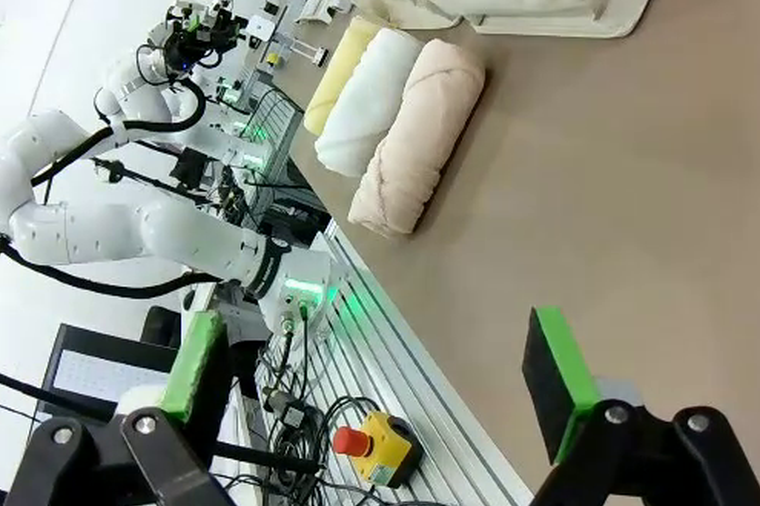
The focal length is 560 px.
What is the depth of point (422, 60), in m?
0.585
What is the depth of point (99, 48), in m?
3.963
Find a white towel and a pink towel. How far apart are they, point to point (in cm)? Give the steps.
White towel: at (363, 114), depth ≈ 73.0 cm
Pink towel: at (444, 83), depth ≈ 56.0 cm
Difference across the image ≈ 9.2 cm
Depth difference = 73.0 − 56.0 = 17.0 cm
Straight-line distance = √(difference across the image² + depth difference²) = √(9.2² + 17.0²) = 19.3 cm
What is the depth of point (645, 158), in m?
0.360
